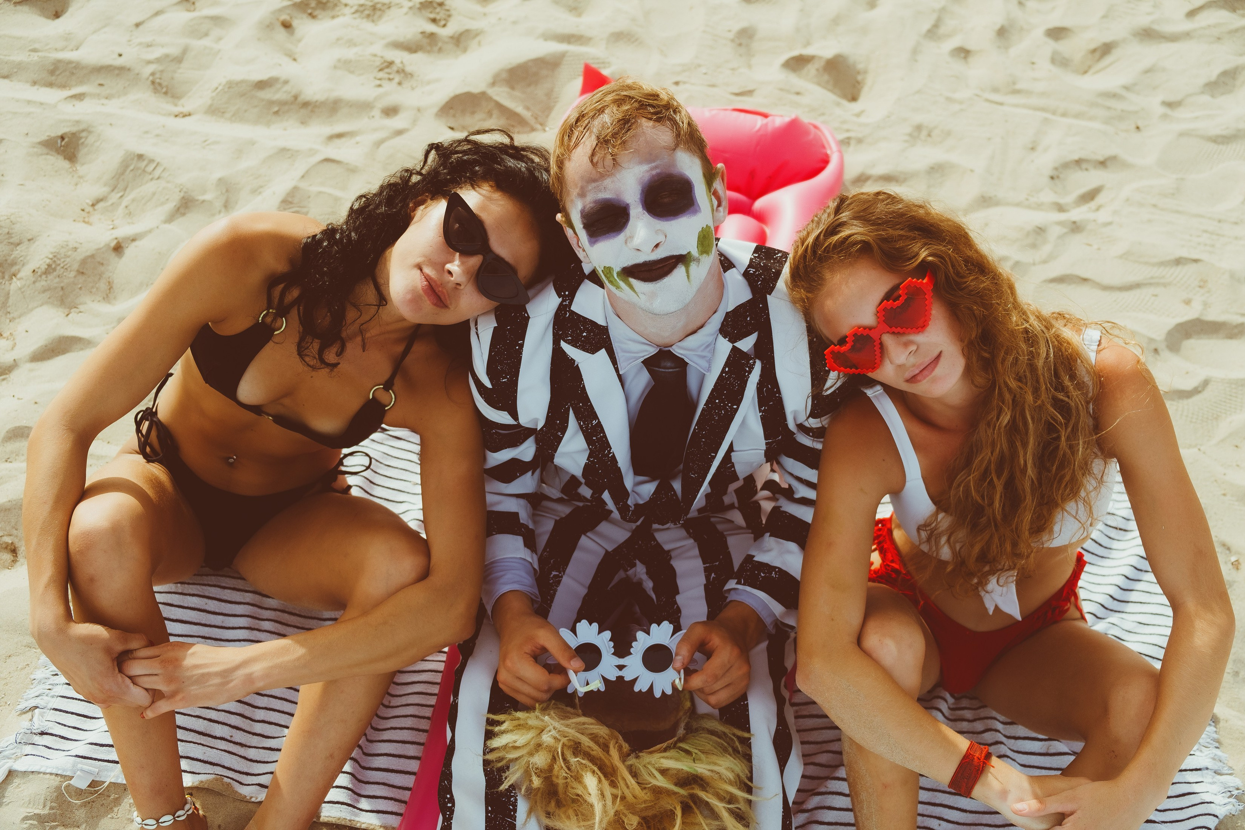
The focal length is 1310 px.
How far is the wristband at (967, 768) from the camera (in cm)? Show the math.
Edges: (982, 745), (958, 792)
True span ≈ 5.9 cm
Span in the image = sqrt((982 - 958)^2 + (792 - 745)^2) = 53 px
Depth = focal length * true span / span in the image = 1310 * 5.9 / 53 = 145.8 cm
